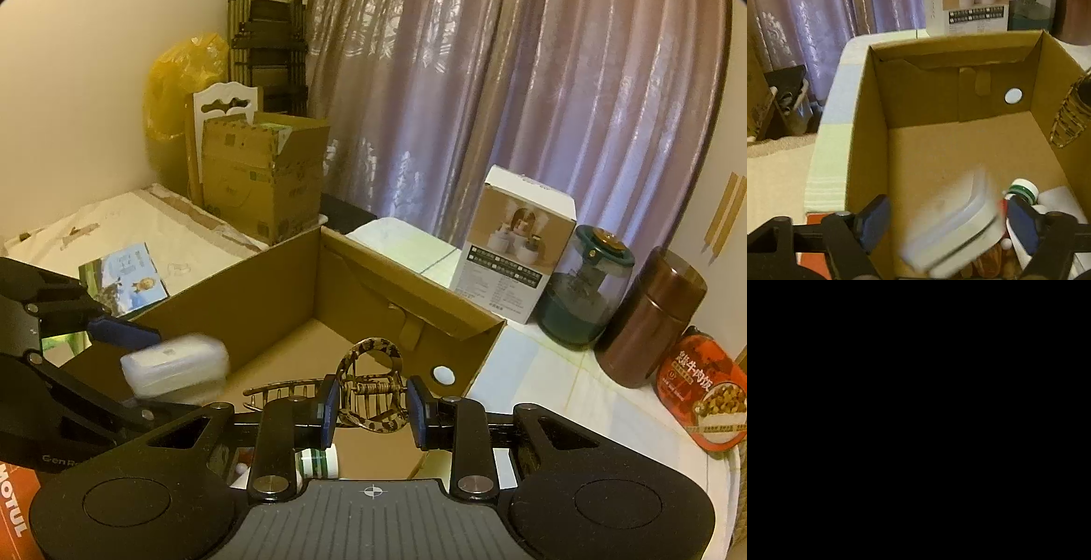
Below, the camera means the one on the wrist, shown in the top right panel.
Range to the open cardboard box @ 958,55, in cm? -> 31.6 cm
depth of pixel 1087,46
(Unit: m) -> 0.518 m
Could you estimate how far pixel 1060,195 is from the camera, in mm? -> 273 mm
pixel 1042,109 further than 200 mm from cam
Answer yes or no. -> yes
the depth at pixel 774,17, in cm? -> 130.6 cm
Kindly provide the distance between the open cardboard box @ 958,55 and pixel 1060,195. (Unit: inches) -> 7.6 in
